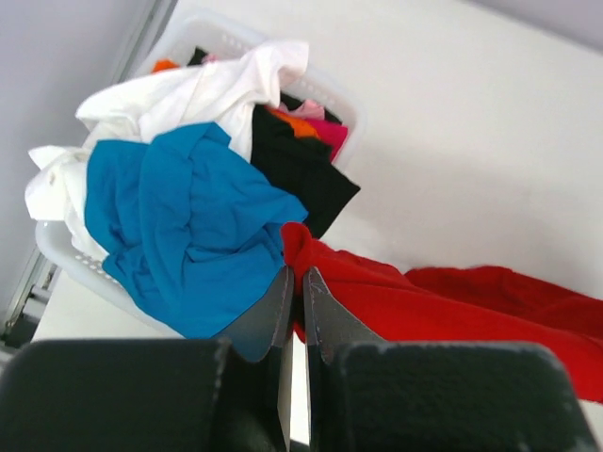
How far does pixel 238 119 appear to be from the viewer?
0.395 metres

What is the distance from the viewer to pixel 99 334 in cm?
51.1

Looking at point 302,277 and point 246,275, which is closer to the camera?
point 302,277

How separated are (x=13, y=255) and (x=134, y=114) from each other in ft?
0.984

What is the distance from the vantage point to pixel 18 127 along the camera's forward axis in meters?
0.451

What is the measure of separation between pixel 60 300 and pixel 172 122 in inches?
12.50

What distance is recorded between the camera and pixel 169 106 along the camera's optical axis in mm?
393

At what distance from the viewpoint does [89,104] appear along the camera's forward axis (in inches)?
15.55

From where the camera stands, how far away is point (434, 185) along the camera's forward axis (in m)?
0.552

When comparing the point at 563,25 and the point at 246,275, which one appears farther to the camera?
the point at 563,25

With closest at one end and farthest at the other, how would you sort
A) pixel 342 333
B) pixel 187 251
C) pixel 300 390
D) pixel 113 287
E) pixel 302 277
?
pixel 342 333 → pixel 302 277 → pixel 187 251 → pixel 113 287 → pixel 300 390

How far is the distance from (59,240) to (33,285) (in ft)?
0.573

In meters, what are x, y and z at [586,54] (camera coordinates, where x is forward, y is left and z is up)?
(0.581, -0.448, 0.282)

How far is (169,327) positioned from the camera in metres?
0.405

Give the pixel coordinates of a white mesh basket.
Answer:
[66, 259]

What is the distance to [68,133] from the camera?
0.527m

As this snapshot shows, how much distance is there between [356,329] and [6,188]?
0.552 meters

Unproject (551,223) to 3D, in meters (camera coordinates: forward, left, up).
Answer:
(0.553, -0.374, 0.012)
